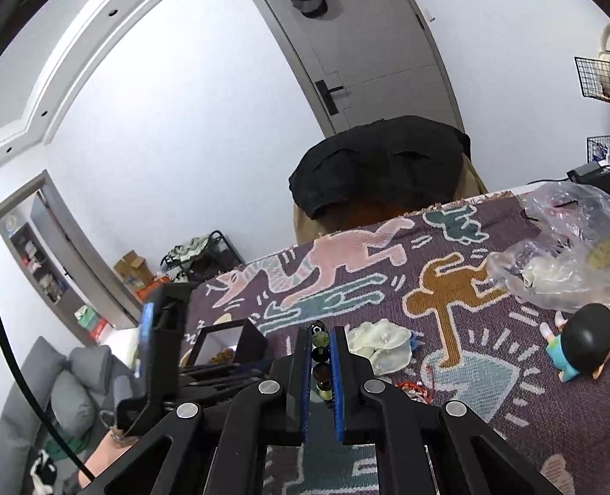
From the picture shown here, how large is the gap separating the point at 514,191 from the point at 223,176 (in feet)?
5.713

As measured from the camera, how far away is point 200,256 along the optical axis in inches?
75.88

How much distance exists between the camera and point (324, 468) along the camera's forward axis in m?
0.204

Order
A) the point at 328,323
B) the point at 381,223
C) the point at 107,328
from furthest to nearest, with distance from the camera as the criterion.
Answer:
the point at 107,328
the point at 381,223
the point at 328,323

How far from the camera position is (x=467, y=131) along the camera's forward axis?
52.67 inches

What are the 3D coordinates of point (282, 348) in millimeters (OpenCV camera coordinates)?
(-35, 152, 382)

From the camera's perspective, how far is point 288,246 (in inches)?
81.57

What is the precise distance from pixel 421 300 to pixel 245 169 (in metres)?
1.641

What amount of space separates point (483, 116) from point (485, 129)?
0.077 meters

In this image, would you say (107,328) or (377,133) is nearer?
(377,133)

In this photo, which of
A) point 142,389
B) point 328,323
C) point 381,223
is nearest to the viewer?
point 142,389

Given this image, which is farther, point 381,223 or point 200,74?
point 200,74

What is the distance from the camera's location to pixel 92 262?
84.21 inches

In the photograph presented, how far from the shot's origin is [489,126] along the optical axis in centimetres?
102.5

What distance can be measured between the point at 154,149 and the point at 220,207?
0.718m

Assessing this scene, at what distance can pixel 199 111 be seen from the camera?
1530mm

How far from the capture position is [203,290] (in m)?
0.640

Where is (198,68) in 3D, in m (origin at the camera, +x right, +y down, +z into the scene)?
(-0.709, -1.194, 1.359)

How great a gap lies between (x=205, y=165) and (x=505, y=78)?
6.069ft

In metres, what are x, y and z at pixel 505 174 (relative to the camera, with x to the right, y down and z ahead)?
(1.026, -0.406, 1.051)

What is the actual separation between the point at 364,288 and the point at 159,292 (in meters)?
0.311

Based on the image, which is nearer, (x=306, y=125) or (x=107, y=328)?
(x=306, y=125)

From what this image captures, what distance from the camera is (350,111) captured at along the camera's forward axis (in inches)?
57.52
